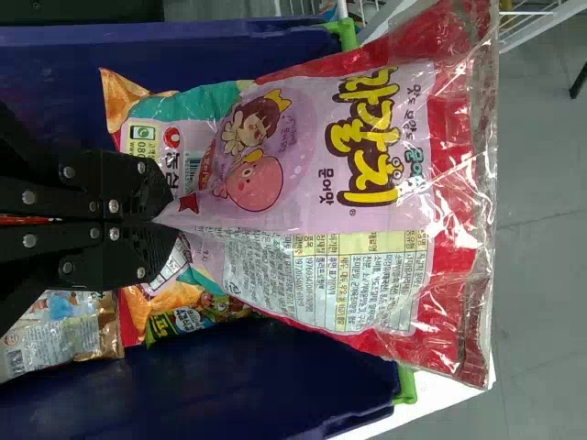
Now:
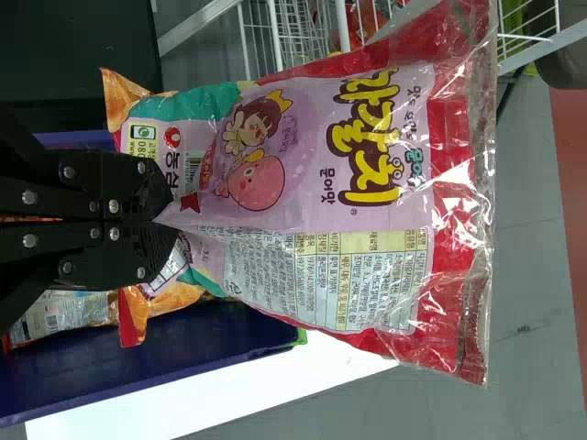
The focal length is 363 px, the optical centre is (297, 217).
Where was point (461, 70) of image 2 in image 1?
moved
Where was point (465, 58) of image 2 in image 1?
moved
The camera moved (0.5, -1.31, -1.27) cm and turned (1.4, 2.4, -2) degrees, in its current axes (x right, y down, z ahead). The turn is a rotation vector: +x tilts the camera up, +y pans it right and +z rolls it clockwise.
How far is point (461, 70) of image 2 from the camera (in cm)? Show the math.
In image 1: it moved, so can't triangulate
Depth by eye: about 14.5 cm
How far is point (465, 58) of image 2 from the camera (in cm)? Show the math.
In image 1: it moved, so can't triangulate
Depth by eye: about 14.6 cm
